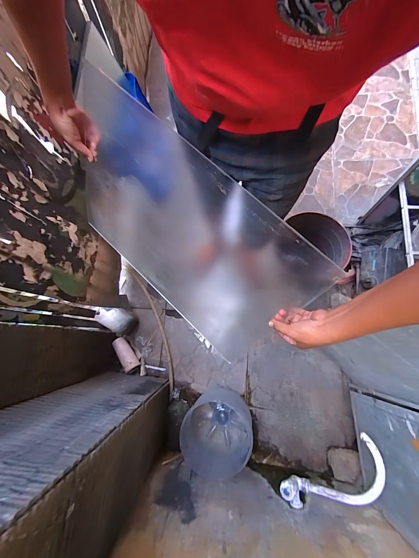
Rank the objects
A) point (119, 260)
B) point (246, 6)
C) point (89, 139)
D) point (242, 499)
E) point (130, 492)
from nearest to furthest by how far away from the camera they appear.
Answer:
point (246, 6) → point (89, 139) → point (130, 492) → point (242, 499) → point (119, 260)

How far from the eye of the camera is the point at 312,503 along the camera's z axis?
0.814m

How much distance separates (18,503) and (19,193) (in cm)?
67.5

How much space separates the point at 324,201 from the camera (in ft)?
4.111

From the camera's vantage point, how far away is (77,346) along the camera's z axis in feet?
3.038

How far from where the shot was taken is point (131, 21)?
125.8 centimetres

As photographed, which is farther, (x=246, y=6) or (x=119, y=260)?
(x=119, y=260)

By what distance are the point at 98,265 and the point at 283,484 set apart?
3.367 ft

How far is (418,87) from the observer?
4.268ft

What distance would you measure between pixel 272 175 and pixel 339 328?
0.355 m

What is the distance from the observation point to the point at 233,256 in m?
1.266

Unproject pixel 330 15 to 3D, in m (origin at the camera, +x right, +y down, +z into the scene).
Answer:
(0.095, -0.208, 0.203)

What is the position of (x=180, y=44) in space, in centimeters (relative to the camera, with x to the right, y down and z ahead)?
(-3.3, -27.0, 29.6)

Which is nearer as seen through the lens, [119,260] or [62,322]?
[62,322]

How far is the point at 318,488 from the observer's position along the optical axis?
769 millimetres

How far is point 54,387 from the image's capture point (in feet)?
2.643

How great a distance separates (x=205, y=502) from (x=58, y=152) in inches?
46.36

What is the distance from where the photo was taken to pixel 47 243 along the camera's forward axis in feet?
2.595

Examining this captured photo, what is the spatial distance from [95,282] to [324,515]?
112.0 cm

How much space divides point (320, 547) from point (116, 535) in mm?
502

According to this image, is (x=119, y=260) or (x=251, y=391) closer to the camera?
(x=251, y=391)

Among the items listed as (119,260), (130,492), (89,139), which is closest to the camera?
(89,139)

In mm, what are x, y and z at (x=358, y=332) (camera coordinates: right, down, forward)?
(216, 78, 371)
